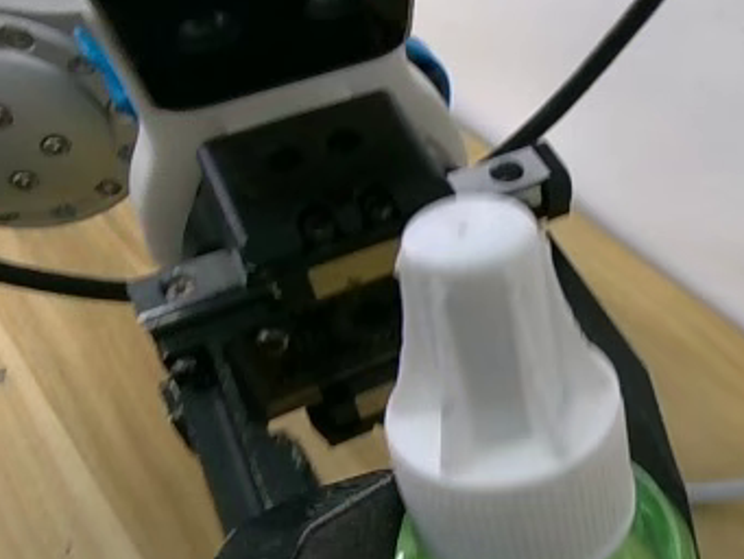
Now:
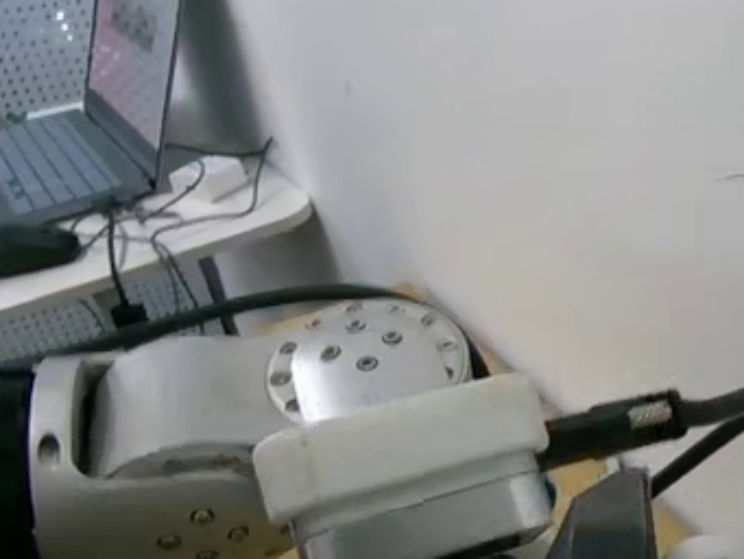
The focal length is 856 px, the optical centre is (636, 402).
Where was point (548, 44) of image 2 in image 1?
out of view
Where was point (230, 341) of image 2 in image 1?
out of view
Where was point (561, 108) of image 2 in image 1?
out of view
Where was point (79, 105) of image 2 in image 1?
out of view
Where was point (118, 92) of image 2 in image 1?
out of view
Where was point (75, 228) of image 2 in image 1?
out of view
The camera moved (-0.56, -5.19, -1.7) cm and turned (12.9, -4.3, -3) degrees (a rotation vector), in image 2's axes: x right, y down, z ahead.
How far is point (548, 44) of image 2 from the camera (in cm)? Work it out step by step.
Match in image 1: out of view, so can't triangulate
Depth ~ 36.0 cm
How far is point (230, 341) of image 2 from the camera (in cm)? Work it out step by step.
Match in image 1: out of view, so can't triangulate
Depth ~ 21.9 cm
